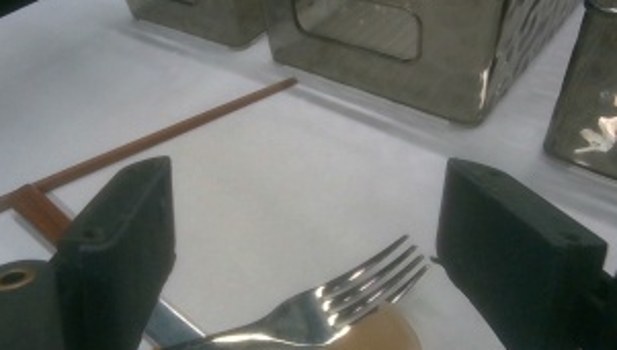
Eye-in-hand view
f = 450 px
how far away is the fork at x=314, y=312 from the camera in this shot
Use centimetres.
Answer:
18.0 cm
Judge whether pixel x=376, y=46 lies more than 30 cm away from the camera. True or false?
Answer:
false
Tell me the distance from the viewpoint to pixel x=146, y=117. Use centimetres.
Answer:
28.7 cm
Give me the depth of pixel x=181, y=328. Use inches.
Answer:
7.2 in
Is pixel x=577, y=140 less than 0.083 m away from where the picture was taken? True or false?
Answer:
false
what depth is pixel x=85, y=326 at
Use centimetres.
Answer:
6.4 cm
